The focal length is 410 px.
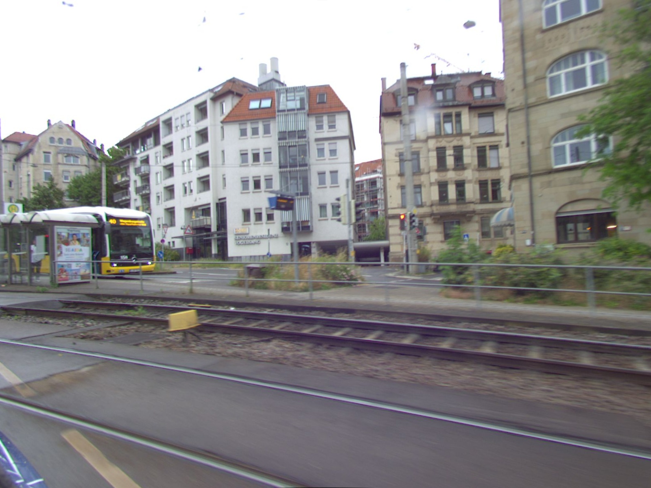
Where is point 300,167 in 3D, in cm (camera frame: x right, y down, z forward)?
(-249, -737, 4028)

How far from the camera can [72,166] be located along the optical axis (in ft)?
233

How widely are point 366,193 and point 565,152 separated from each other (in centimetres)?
5850

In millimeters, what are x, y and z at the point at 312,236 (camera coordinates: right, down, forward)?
(-1299, -774, 40704)

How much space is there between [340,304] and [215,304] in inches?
130

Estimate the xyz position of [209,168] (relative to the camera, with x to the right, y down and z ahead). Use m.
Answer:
(-13.46, -8.46, 47.05)

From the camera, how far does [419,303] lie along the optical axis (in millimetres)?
9950

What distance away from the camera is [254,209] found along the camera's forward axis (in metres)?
41.6

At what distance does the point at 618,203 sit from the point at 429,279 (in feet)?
28.6

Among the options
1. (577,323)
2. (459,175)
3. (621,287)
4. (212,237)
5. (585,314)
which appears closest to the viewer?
(577,323)

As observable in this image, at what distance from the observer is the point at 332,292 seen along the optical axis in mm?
12924

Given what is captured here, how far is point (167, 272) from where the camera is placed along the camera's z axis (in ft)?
73.2

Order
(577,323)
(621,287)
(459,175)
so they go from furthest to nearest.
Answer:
(459,175)
(621,287)
(577,323)

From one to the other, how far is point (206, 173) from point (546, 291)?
142 feet

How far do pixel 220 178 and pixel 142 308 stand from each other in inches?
1515

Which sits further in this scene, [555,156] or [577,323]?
[555,156]

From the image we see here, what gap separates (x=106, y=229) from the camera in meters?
17.2

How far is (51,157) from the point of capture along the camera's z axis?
70283 millimetres

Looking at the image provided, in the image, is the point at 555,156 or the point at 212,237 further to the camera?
the point at 212,237

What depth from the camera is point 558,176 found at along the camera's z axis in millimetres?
19229

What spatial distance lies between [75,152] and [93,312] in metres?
73.6

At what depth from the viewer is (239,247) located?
41.6 m

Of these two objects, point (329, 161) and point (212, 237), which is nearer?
point (329, 161)
